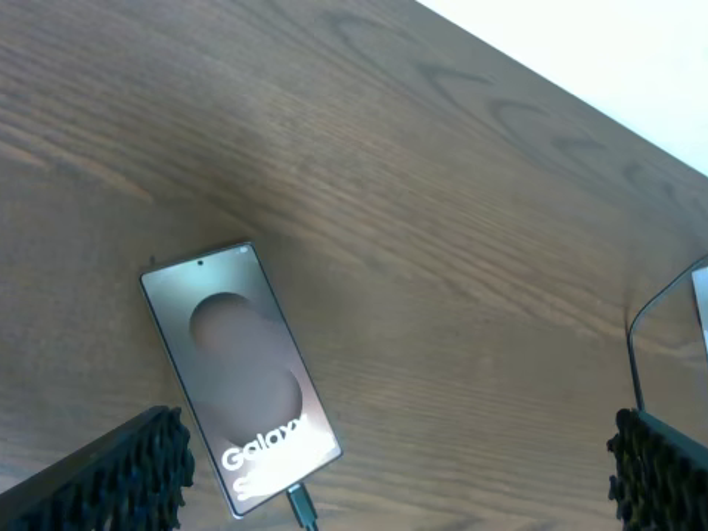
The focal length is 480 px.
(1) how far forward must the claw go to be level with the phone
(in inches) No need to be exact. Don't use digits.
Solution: Seven inches
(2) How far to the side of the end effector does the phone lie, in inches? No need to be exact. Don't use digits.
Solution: Left four inches
